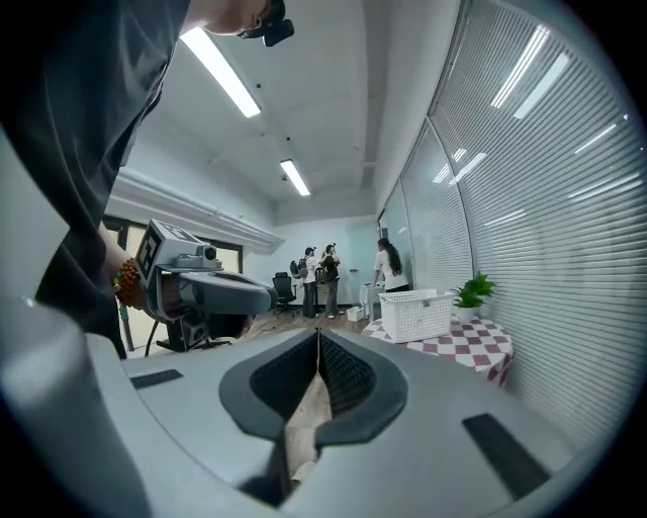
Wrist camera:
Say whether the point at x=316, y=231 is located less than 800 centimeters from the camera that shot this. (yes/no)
yes
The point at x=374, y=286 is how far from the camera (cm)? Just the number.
229.1
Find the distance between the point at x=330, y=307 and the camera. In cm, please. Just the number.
334.1
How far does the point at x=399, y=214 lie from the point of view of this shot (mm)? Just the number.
2232
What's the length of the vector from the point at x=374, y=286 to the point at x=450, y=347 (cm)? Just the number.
183.6
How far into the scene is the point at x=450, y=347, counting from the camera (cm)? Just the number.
48.0
